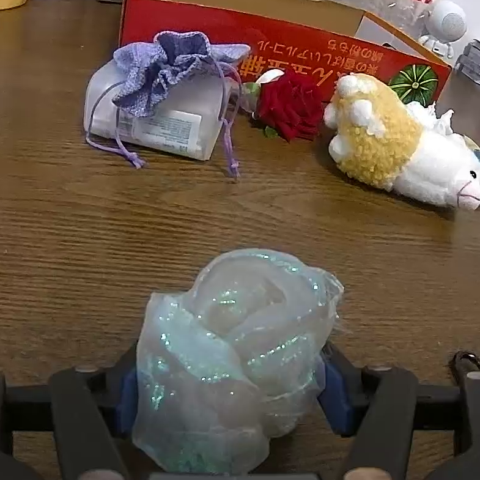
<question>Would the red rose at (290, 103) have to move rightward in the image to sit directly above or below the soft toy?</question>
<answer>yes</answer>
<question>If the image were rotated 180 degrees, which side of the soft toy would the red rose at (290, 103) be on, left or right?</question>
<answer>right</answer>
